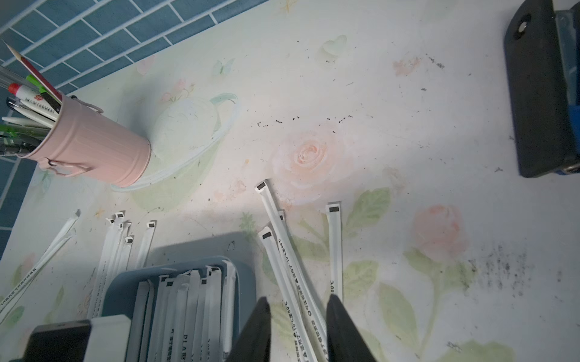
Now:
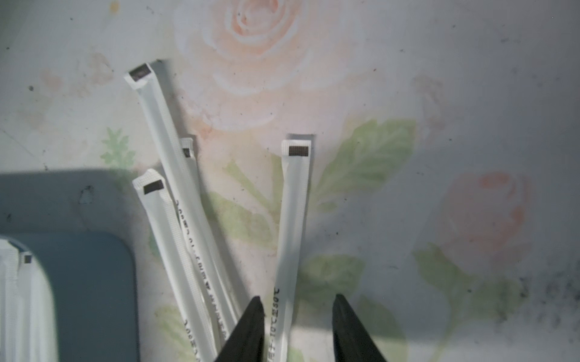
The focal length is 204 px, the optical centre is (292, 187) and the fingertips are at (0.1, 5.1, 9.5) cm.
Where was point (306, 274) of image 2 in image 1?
[347, 273]
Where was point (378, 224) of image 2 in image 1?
[381, 240]
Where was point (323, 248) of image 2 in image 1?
[354, 257]
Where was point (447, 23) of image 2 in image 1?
[393, 145]
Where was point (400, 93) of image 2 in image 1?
[378, 176]
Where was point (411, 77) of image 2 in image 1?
[382, 169]
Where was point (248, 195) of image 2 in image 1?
[312, 234]
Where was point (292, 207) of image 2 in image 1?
[334, 237]
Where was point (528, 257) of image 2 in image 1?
[469, 247]
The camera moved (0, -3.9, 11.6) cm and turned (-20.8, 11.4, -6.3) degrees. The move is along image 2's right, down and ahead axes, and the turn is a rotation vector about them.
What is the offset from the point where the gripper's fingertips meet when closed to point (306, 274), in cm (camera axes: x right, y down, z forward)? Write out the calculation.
In image 1: (347, 273)
Lens distortion: small
With the camera's turn undone = (347, 273) rotated by (20.8, -11.4, 6.3) degrees = (297, 196)
Disparity in y = 196 - 274 = -78 px
Pixels from centre = 196 - 187 = 9 px
Depth = (focal length × move down - pixels from centre × move ahead) / disparity = (204 × (-3.9) - 9 × 11.6) / (-78) = (-795.6 - 104.4) / (-78) = -900 / (-78) = 11.5 cm
Right of the camera ≈ 0.8 cm
Down from the camera ≈ 4.6 cm
From the fingertips = (right, down, depth) - fingertips = (0.8, 4.6, 11.5) - (0.1, 5.1, 9.5) = (0.7, -0.5, 2.0) cm
Would the fingertips close on that exact spot? no
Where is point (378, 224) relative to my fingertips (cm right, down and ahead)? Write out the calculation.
In image 1: (381, 240)
Lens distortion: small
With the camera's turn undone = (381, 240) rotated by (20.8, -11.4, 6.3) degrees = (332, 170)
Disparity in y = 170 - 224 = -54 px
Pixels from centre = 170 - 187 = -17 px
Depth = (focal length × move down - pixels from centre × move ahead) / disparity = (204 × (-3.9) - (-17) × 11.6) / (-54) = (-795.6 - (-197.2)) / (-54) = -598.4 / (-54) = 11.1 cm
Right of the camera = (x - centre x) × depth / focal length = (378 - 292) × 11.1 / 204 = 4.7 cm
Down from the camera = (y - centre y) × depth / focal length = (224 - 187) × 11.1 / 204 = 2.0 cm
From the fingertips = (right, down, depth) - fingertips = (4.7, 2.0, 11.1) - (0.1, 5.1, 9.5) = (4.6, -3.1, 1.6) cm
Would the fingertips close on that exact spot? no
